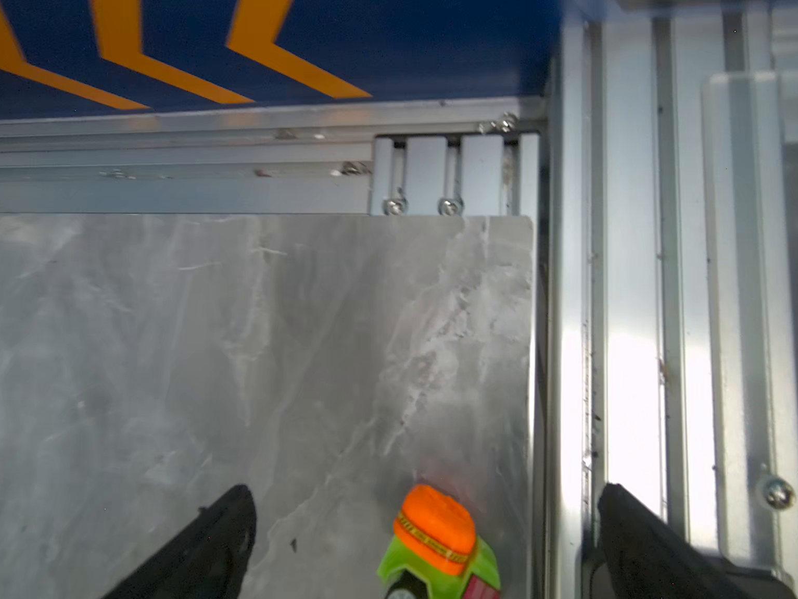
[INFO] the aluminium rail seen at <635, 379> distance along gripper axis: 0.054 metres
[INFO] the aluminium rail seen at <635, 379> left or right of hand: right
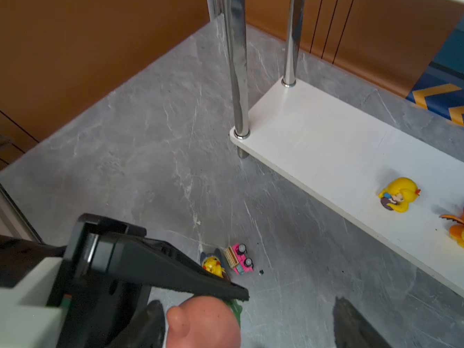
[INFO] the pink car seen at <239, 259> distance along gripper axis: 0.216 metres
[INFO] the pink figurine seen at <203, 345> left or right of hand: left
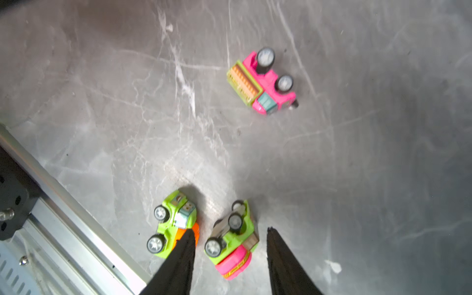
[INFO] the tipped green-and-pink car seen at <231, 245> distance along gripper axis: 0.018 metres
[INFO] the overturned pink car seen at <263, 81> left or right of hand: right
